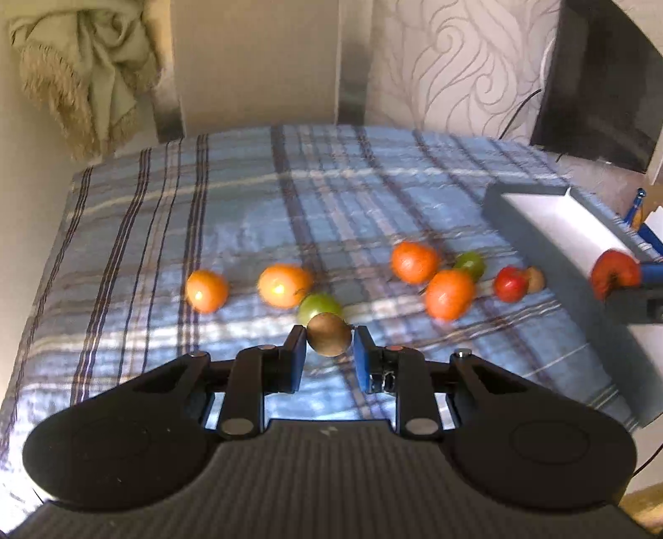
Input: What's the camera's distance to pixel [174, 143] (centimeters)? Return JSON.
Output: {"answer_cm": 37.8}
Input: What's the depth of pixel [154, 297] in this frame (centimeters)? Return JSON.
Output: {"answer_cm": 22.9}
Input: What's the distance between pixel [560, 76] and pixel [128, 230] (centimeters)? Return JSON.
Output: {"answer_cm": 90.3}
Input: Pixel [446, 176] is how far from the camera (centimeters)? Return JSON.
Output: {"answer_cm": 40.9}
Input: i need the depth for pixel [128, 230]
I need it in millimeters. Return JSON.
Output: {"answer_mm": 291}
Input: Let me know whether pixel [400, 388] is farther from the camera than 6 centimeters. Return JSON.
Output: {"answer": true}
